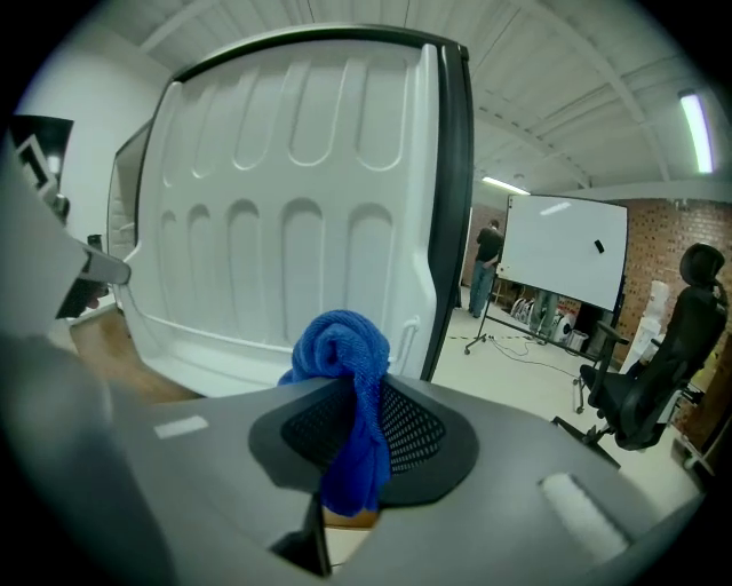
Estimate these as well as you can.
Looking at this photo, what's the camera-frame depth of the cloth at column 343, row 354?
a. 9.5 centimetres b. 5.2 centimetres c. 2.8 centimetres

a

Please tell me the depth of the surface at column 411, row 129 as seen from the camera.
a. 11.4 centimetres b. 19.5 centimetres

a

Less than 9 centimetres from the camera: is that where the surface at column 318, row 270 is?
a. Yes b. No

b

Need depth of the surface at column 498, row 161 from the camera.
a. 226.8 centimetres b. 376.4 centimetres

a

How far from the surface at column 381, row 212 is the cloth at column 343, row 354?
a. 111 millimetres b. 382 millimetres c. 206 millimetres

a

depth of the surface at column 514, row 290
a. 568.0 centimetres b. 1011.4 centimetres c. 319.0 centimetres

c

